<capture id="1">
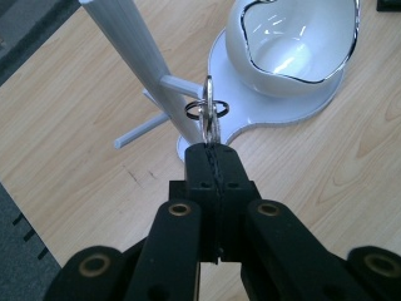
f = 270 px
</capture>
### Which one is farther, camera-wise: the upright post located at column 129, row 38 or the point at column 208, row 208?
the upright post located at column 129, row 38

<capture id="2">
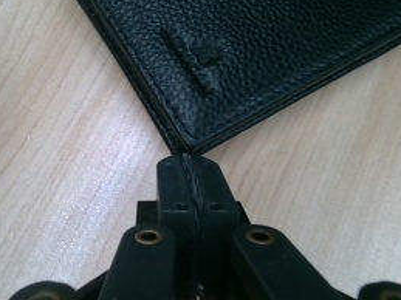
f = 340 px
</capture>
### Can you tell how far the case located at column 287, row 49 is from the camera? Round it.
13 centimeters

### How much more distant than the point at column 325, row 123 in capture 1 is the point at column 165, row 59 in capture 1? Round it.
5 centimeters

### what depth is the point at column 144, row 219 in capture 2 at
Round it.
8 centimeters

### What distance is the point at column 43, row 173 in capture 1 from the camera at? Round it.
37 centimeters

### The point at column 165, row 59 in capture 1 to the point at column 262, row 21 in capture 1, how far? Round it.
14 centimeters

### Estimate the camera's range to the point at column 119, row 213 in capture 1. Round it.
34 centimeters

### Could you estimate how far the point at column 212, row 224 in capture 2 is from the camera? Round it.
7 centimeters

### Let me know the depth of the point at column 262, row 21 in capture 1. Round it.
32 centimeters

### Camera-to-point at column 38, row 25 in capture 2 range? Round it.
12 centimeters

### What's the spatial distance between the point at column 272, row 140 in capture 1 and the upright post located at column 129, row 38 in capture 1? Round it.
25 centimeters

